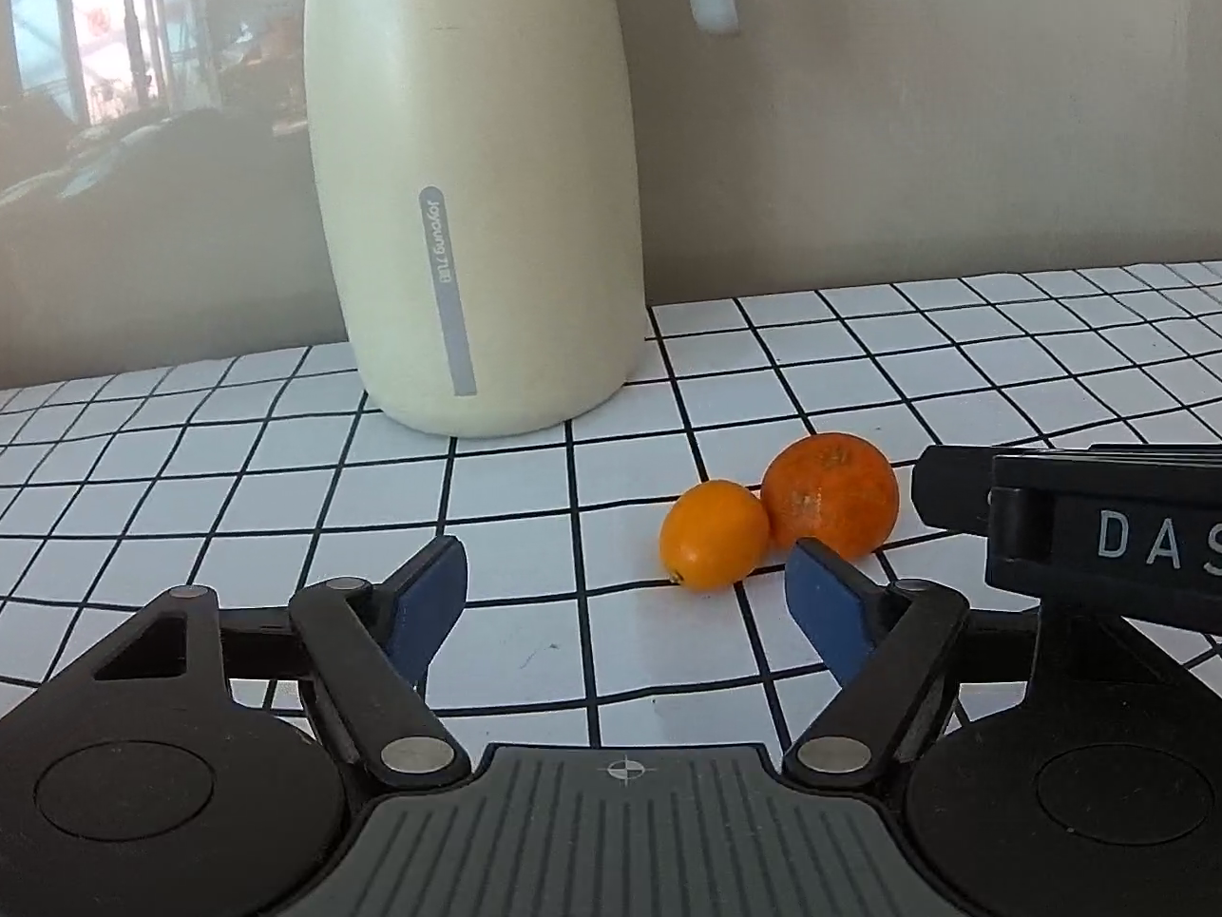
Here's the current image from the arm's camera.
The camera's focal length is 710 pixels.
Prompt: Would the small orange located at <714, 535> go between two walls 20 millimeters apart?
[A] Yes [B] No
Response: [B] No

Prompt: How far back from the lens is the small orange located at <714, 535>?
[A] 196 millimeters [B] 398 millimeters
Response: [A] 196 millimeters

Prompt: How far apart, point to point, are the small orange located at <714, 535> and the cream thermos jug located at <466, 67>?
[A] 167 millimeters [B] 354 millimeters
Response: [A] 167 millimeters

